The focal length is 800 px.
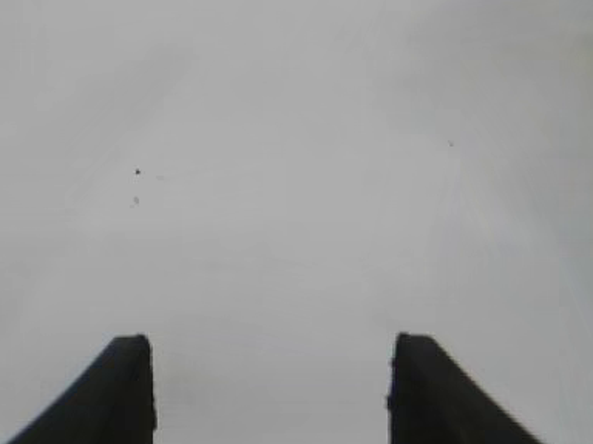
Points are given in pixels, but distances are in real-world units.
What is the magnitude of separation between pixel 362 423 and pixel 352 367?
2.6cm

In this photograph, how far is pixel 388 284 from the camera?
0.386m

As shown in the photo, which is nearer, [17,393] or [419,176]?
[17,393]

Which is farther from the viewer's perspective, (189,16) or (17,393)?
(189,16)

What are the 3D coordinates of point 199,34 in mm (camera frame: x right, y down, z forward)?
(-59, -115, 487)

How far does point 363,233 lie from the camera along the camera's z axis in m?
0.403

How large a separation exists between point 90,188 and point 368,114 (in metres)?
0.158

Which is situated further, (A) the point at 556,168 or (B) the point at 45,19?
(B) the point at 45,19

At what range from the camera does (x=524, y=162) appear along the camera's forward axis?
1.402 feet

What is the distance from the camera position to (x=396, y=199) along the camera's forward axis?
1.361 ft

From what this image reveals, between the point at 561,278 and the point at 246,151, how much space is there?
17.4 centimetres

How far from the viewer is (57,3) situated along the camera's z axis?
505 millimetres

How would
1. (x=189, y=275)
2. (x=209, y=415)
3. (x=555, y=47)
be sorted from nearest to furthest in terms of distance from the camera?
(x=209, y=415)
(x=189, y=275)
(x=555, y=47)

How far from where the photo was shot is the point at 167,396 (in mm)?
355

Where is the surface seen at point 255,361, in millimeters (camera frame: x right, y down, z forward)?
(-19, 64, 364)

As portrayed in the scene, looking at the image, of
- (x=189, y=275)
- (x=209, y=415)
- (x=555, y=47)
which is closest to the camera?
(x=209, y=415)

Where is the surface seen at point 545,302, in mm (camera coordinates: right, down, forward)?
(117, 38, 380)

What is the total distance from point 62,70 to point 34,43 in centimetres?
3.1

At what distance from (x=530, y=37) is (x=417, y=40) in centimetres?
6.7

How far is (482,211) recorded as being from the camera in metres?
0.410

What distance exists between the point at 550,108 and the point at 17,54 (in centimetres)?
31.4

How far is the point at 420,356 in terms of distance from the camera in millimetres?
112

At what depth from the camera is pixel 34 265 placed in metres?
0.395
